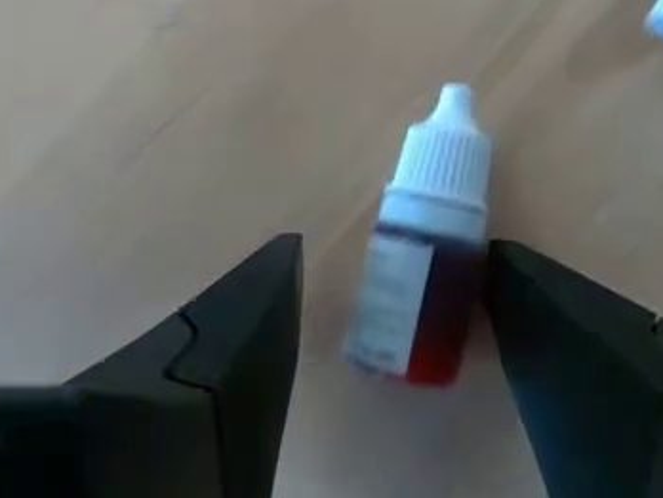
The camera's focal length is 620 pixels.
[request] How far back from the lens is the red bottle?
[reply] Around 90 mm
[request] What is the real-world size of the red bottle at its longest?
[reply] Around 45 mm
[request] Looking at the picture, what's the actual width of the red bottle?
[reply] Around 17 mm
